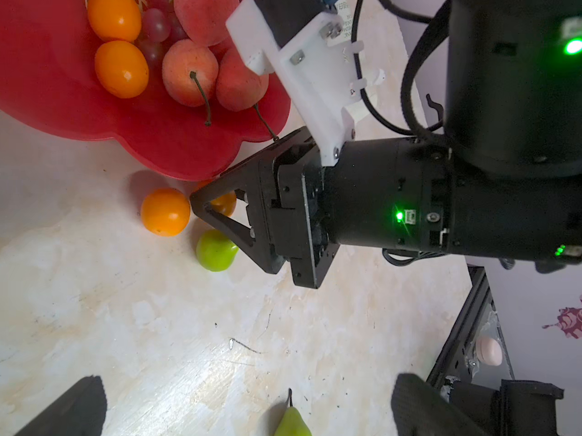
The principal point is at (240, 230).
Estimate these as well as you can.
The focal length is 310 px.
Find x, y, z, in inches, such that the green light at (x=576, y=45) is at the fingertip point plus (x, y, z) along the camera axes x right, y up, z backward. (3.4, 3.7, 0.6)
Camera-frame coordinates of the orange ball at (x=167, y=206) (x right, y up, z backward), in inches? (-2.1, 0.4, -8.0)
